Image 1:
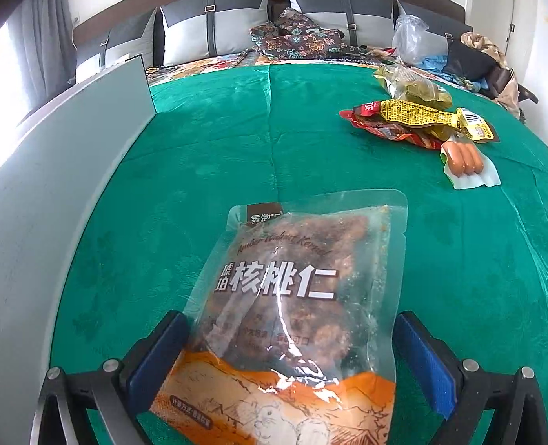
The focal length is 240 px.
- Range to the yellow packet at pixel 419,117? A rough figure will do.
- 20 cm
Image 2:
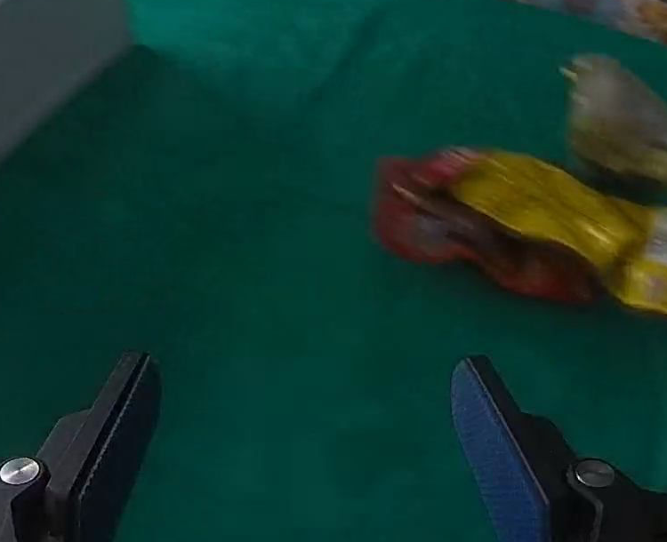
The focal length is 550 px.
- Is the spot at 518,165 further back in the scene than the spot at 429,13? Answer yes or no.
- No
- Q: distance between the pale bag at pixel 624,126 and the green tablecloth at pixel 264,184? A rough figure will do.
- 20 cm
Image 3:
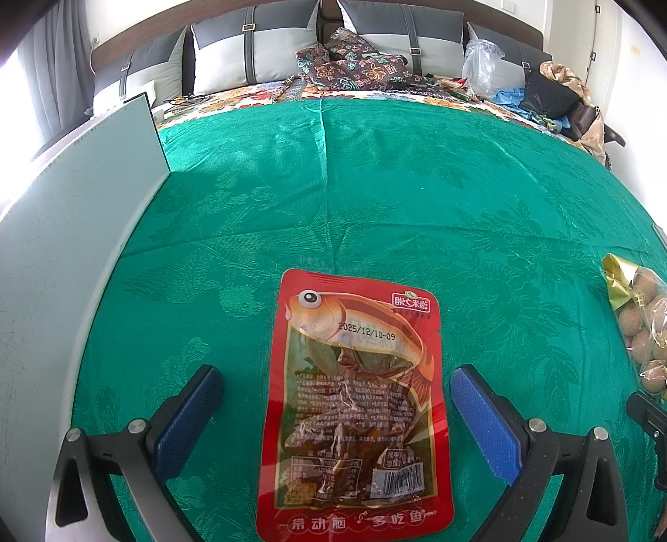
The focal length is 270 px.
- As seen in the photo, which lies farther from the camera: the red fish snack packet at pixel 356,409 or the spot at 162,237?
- The spot at 162,237
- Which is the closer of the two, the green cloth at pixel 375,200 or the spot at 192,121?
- The green cloth at pixel 375,200
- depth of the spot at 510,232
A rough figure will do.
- 17 cm
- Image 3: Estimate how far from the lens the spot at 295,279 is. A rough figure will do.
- 12 cm
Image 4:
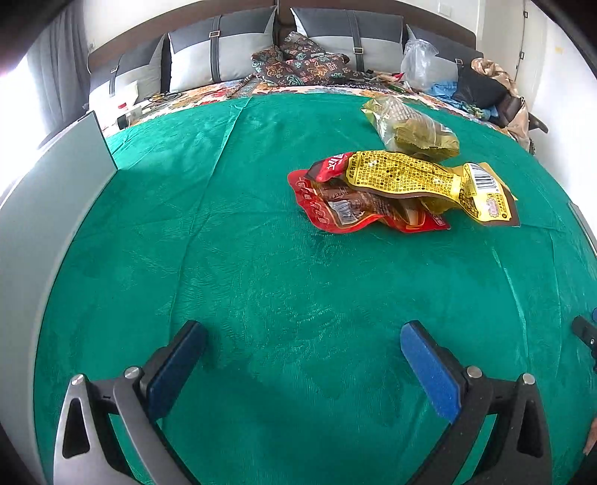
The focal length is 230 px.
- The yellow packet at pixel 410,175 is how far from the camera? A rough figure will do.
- 14 cm
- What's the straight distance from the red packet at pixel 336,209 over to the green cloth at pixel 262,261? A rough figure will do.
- 6 cm
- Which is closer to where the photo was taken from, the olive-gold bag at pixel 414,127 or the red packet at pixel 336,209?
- The red packet
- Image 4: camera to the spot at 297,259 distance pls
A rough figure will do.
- 14 cm
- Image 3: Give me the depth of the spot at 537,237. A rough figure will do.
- 17 cm
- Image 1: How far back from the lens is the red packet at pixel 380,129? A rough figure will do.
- 21 cm
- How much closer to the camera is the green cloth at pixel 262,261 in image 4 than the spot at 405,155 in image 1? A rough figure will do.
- 6 cm
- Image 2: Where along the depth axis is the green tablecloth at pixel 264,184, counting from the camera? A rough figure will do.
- 29 cm
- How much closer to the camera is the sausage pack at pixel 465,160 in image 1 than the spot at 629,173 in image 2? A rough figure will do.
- 10 cm
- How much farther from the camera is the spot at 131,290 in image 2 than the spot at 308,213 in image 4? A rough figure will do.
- 10 cm
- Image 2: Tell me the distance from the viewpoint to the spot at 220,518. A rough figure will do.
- 18 cm
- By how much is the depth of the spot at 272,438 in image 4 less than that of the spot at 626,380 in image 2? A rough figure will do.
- 13 cm
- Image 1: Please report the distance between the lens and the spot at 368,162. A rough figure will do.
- 19 cm
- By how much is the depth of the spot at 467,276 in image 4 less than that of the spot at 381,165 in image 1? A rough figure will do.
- 6 cm
